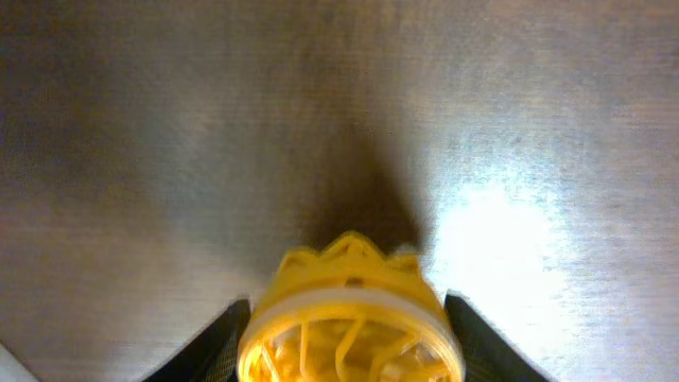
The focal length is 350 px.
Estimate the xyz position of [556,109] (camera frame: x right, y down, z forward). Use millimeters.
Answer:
(52, -19, 80)

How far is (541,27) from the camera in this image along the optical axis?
7.2cm

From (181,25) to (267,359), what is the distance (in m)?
0.073

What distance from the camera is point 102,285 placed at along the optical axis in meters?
0.115

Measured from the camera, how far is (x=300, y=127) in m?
0.084

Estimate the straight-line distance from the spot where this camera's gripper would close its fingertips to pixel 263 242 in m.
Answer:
0.030

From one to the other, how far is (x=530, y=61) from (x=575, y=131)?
0.022 metres

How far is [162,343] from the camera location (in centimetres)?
13.0

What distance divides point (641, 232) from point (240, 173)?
11.4cm

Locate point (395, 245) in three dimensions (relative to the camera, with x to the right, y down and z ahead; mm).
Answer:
(17, 16, 102)

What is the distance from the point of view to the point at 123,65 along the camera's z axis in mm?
78

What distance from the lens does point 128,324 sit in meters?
0.125

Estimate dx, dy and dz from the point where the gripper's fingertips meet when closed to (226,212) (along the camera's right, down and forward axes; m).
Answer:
(-0.031, -0.028, 0.003)

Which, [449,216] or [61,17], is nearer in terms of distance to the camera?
[61,17]

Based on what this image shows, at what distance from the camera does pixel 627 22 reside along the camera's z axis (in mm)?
71

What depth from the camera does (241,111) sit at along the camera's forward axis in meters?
0.083

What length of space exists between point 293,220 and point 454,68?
5.7 cm

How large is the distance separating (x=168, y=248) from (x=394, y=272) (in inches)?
2.78

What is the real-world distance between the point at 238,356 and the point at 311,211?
0.040 m

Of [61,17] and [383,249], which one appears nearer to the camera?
[61,17]

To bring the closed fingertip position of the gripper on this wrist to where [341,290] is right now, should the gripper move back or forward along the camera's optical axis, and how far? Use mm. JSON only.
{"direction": "back", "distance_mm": 24}

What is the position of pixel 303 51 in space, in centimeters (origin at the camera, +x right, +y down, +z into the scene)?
(-0.7, -3.0, 7.5)

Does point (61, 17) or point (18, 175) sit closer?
point (61, 17)

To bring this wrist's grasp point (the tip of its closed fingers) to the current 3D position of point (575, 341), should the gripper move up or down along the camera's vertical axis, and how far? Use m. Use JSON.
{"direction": "down", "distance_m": 0.019}

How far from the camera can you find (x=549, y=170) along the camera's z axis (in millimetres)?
88
